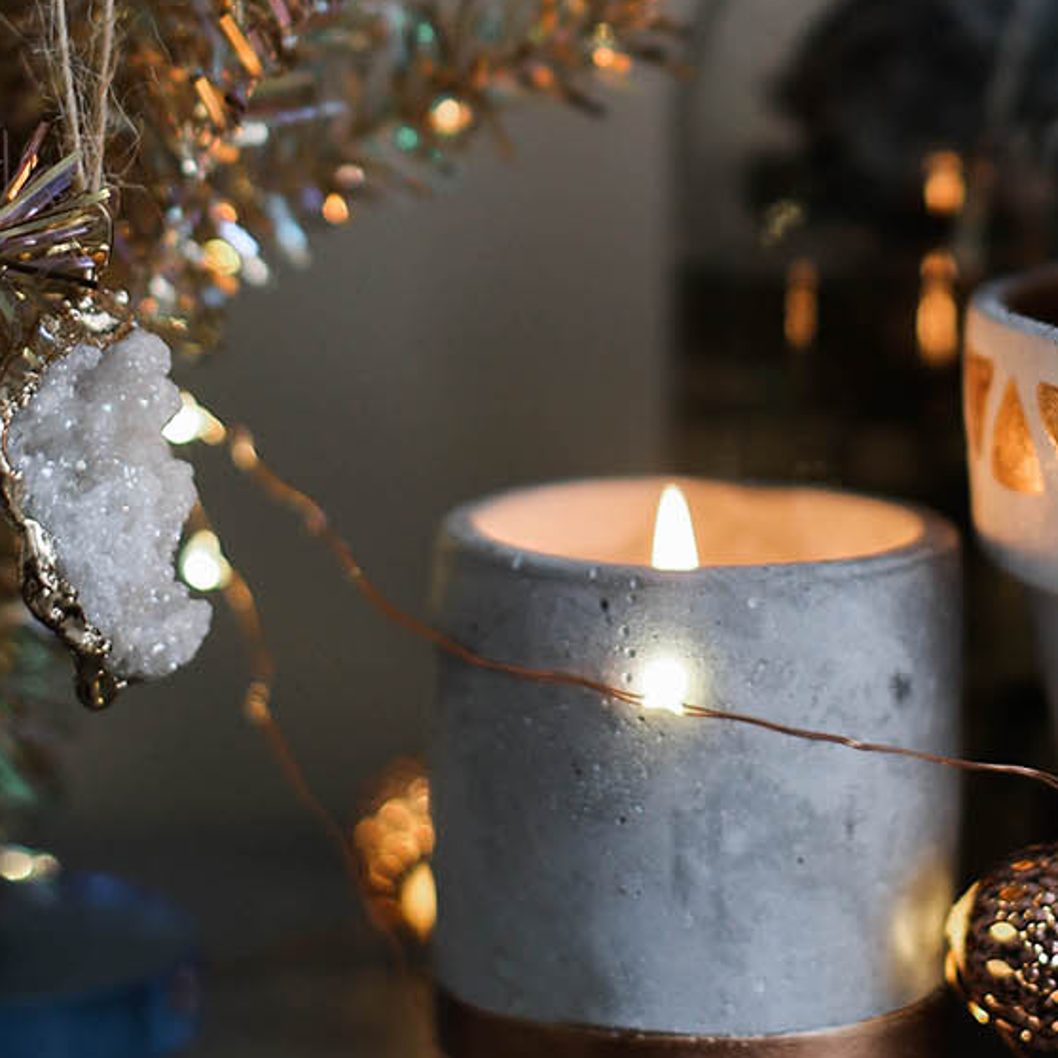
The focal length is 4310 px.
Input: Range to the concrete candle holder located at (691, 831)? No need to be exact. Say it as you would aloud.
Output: Five hundred fifty-nine millimetres.
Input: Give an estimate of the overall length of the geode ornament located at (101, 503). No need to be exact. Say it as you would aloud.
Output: Forty-three millimetres.
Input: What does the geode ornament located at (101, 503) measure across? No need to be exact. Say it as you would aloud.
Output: Twenty-three millimetres.
